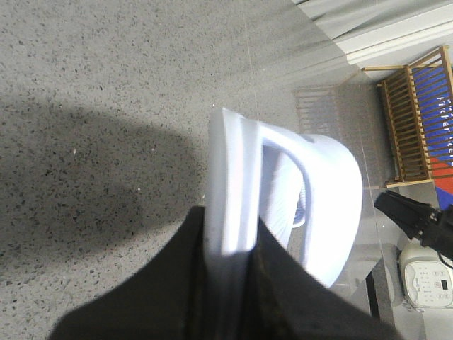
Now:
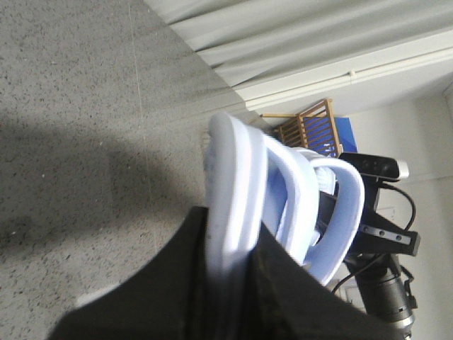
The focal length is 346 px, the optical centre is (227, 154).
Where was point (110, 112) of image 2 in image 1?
[226, 70]
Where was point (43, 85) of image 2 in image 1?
[175, 47]
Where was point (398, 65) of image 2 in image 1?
out of view
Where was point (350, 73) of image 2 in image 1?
out of view
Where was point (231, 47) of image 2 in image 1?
out of view
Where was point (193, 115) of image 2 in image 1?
[296, 70]
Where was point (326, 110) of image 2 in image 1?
[442, 59]
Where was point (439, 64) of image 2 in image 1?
out of view
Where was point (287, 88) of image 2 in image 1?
[395, 36]
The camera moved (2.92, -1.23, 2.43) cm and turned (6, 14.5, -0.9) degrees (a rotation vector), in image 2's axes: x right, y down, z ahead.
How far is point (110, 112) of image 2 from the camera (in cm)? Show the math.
In image 1: (226, 70)
Lens distortion: small
Corrected for the turn = (226, 70) rotated by (-6, -14.5, 0.9) degrees = (138, 105)
Shift in x = 138 - 110 = 28 px
Pixels from centre = 138 - 227 = -89 px
Depth = (focal length × move right - pixels from centre × move ahead) / shift = (346 × 2.92 - (-89) × 2.43) / 28 = (1010.32 - (-216.27)) / 28 = 1226.59 / 28 = 43.8 cm
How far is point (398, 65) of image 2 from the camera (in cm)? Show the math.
In image 1: out of view, so can't triangulate
Estimated depth ≈ 115.2 cm
